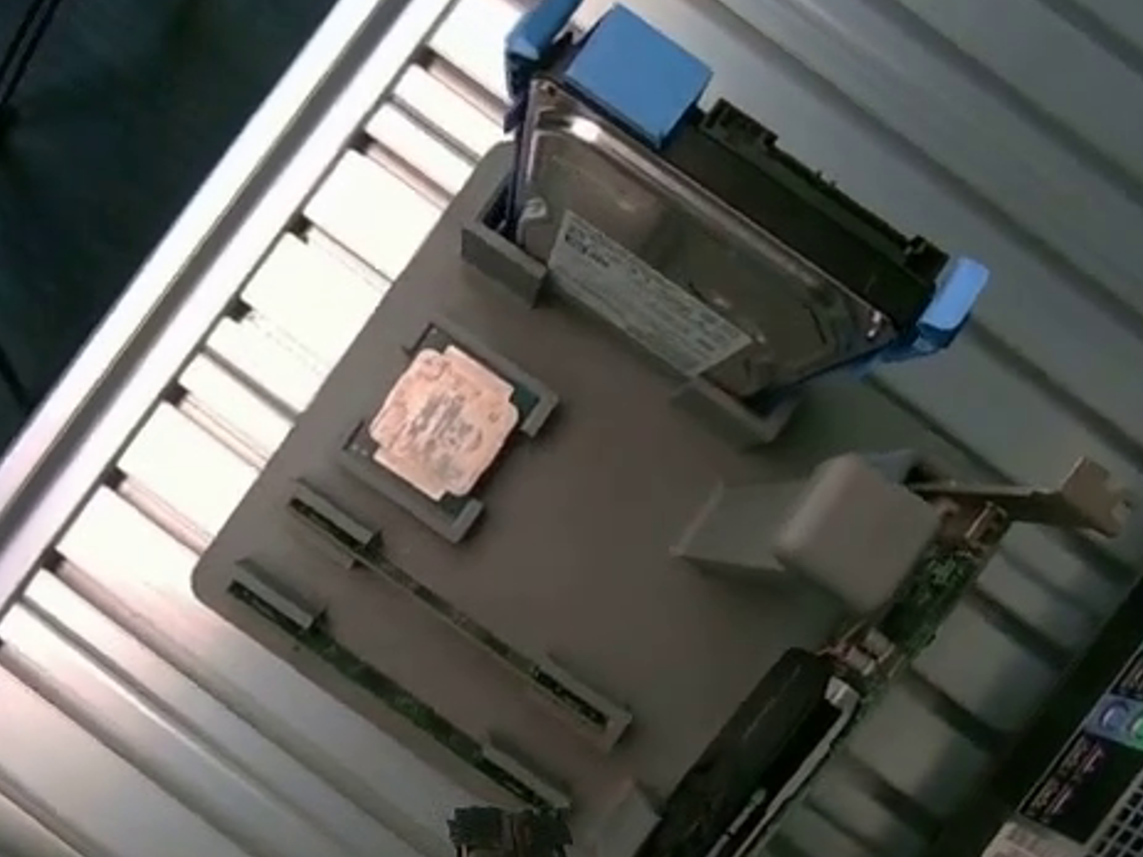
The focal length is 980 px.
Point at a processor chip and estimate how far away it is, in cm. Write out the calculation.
Position in the image: (440, 430)
Edges: (405, 479), (483, 366)
Apparent size = √((483 − 405)² + (479 − 366)²) = 137 px
Physical size ≈ 4.9 cm
Distance from the camera = focal length × physical size / apparent size = 980 × 4.9 / 137 = 35.1 cm
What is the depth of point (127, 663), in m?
0.371
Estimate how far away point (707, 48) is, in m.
0.366
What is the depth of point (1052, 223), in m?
0.363
